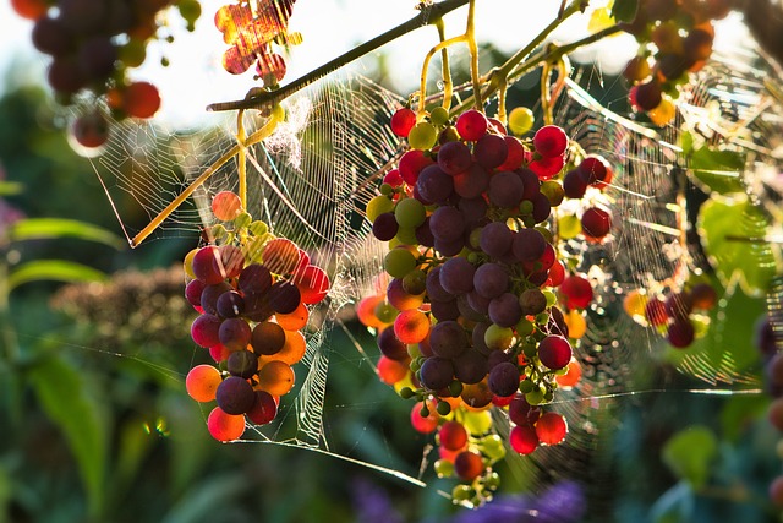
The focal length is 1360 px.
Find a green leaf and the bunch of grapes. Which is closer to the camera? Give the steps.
Green leaf: pixel (75, 421), depth: about 108.8 cm
Bunch of grapes: pixel (475, 284), depth: about 52.2 cm
Compare the depths: 52.2 < 108.8
Closer: bunch of grapes
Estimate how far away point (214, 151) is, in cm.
54.2
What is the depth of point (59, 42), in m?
0.454
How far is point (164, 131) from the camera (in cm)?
52.3
